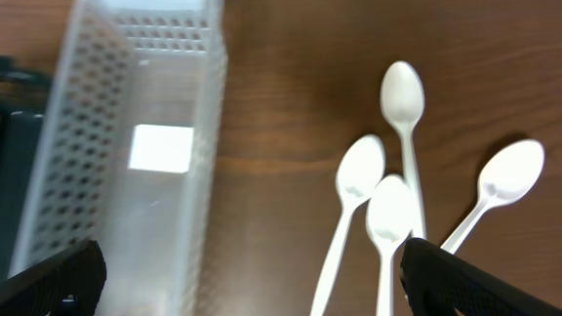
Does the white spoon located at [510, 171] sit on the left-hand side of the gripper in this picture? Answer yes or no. no
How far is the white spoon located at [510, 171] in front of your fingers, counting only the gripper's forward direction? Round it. 17 cm
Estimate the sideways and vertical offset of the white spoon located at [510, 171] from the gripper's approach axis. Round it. right by 23 cm, then down by 6 cm
